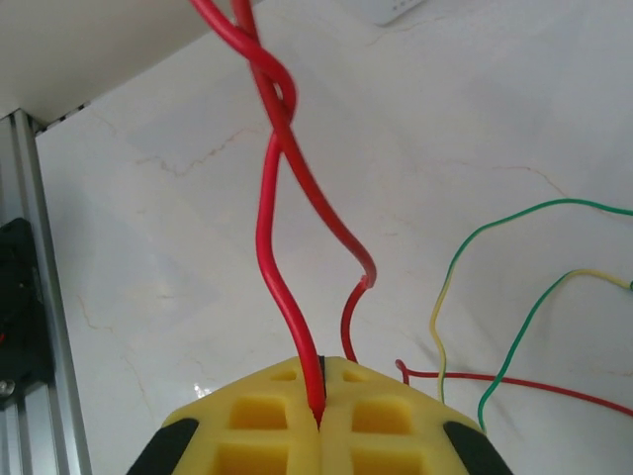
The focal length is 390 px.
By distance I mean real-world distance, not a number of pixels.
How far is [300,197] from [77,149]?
11.91 inches

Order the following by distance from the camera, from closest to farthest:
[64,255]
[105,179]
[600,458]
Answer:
1. [600,458]
2. [64,255]
3. [105,179]

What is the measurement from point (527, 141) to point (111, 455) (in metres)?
0.41

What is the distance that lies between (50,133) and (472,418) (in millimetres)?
561

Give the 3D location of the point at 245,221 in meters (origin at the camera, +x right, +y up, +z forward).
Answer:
(-0.062, 0.015, 0.352)

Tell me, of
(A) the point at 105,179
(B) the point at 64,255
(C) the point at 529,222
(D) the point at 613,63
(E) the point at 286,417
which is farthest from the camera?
(A) the point at 105,179

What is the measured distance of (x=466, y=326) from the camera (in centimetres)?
26.6

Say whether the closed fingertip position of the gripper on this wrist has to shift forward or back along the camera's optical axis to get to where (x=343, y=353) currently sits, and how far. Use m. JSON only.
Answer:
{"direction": "forward", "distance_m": 0.183}

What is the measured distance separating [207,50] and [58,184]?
240mm

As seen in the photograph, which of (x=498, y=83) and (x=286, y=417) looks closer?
(x=286, y=417)

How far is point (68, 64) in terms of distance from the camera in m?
0.52

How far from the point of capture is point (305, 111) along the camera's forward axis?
397mm

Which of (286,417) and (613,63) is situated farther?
(613,63)

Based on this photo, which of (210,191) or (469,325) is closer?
(469,325)

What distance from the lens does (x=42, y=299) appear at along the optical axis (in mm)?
367

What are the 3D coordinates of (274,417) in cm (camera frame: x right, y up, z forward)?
(-0.8, -3.4, 7.3)

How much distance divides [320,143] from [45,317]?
0.996 feet

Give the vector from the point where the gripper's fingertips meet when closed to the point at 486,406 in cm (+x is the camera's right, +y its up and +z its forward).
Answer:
(10.6, -7.2, 14.8)

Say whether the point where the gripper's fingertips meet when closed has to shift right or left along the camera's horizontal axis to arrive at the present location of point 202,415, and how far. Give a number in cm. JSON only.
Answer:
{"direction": "left", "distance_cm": 2.0}

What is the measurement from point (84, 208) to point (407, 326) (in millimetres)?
354

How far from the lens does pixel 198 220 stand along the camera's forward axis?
36.7 cm

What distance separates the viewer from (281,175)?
36.5 cm

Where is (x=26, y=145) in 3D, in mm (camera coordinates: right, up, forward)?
(-367, 116, 490)

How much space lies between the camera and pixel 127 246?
37.4 centimetres

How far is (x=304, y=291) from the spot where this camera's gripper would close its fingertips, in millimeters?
214

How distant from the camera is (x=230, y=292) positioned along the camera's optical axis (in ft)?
1.06

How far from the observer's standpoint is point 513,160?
313 mm
